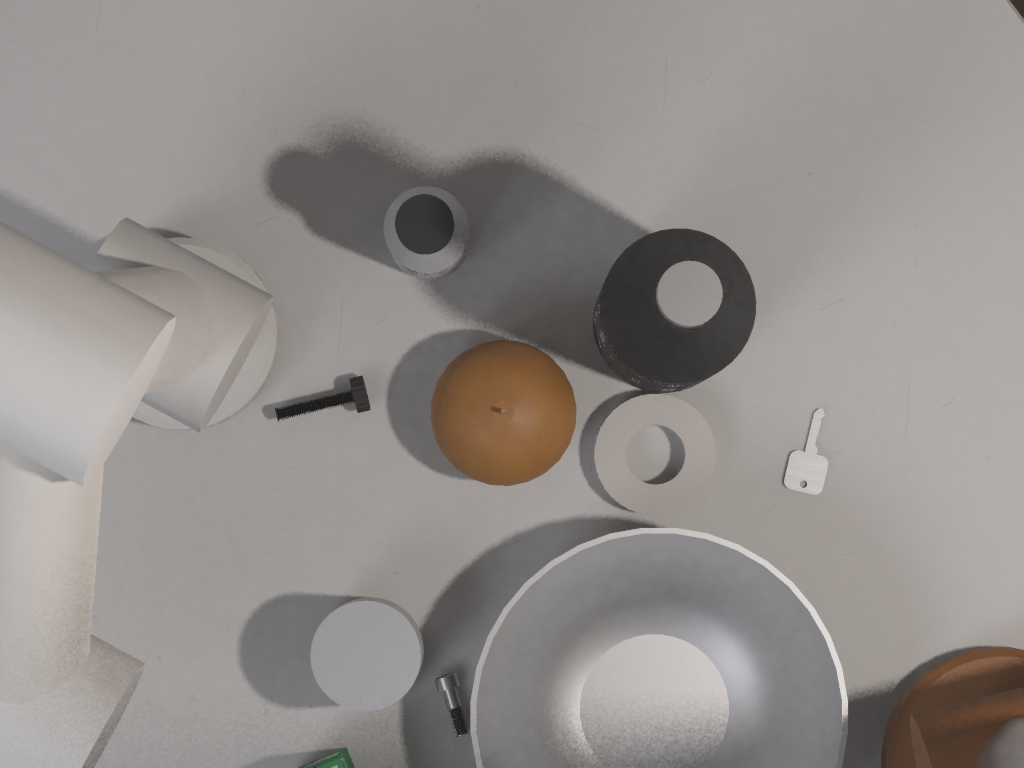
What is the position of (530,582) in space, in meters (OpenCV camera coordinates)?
(0.010, 0.103, 1.971)

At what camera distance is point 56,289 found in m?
1.498

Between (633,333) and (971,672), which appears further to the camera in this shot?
(971,672)

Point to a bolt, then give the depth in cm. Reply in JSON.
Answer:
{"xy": [327, 402], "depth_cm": 203.4}

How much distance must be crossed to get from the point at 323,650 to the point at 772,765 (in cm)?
24.9

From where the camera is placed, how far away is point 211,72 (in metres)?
2.051

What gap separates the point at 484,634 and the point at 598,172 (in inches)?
10.09

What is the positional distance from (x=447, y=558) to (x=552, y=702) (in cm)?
9.6

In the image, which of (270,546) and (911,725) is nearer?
(911,725)

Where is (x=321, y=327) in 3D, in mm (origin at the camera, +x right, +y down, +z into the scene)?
(-103, -30, 2047)

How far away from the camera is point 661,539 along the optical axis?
6.515ft

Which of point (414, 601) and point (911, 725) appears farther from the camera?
point (414, 601)

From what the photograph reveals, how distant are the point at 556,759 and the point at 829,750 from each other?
149mm

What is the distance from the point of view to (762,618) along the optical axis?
6.612ft

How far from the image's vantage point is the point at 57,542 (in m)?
1.556

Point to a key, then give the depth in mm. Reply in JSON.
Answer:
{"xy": [807, 463], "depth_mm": 2042}

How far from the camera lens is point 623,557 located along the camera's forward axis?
200.3 centimetres

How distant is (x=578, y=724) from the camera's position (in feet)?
6.681

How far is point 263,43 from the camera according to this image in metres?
2.051
